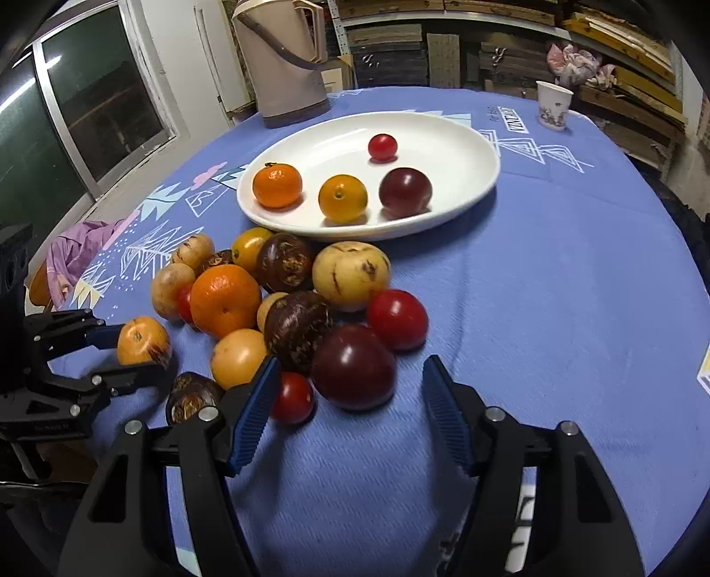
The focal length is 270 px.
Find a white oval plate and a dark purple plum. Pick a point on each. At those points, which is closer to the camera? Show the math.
White oval plate: pixel (479, 187), depth ≈ 18.3 cm
Dark purple plum: pixel (354, 366), depth ≈ 10.9 cm
Comparison: 10.9 < 18.3
Closer to the camera: dark purple plum
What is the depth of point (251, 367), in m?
0.129
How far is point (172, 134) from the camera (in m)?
1.073
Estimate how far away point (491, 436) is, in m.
0.063
